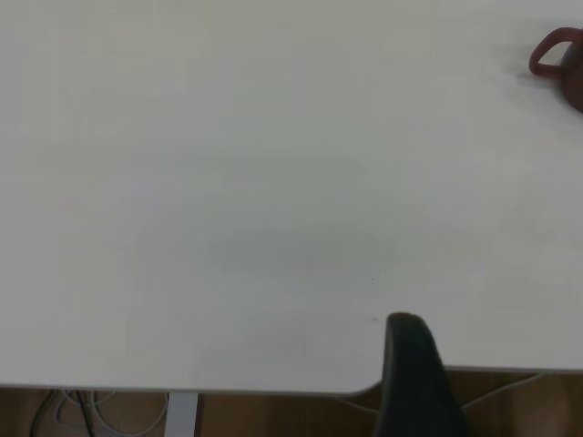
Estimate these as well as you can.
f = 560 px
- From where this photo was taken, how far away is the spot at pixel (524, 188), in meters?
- Roughly 0.531 meters from the viewpoint.
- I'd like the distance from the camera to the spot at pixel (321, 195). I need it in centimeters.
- I'd say 52.7 centimeters.
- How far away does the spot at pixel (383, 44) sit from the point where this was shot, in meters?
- Around 0.607 meters.
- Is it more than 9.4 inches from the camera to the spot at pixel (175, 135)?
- Yes
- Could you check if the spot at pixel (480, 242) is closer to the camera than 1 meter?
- Yes
